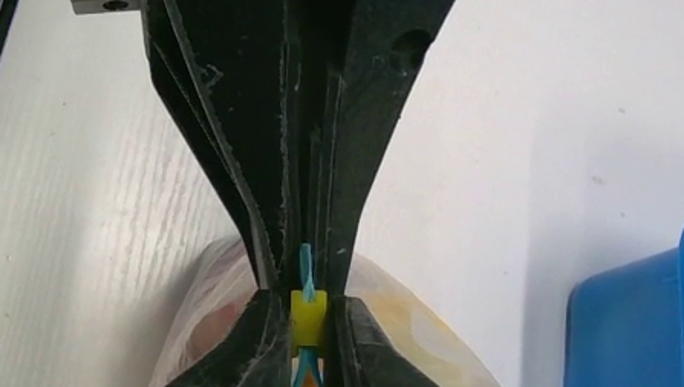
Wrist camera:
What's the distance from my viewpoint to the point at <543, 381>?
A) 275 mm B) 465 mm C) 162 mm D) 96 mm
Answer: B
Could you estimate how far the point at <22, 143> is from the camera?
A) 665 mm B) 346 mm
Answer: B
how far away is the point at <39, 367> from the camera in this shot
A) 324 mm B) 901 mm C) 540 mm D) 1501 mm
Answer: A
Depth of the point at <97, 77> from the viewer?
A) 84 mm B) 177 mm C) 40 mm D) 373 mm
Answer: D
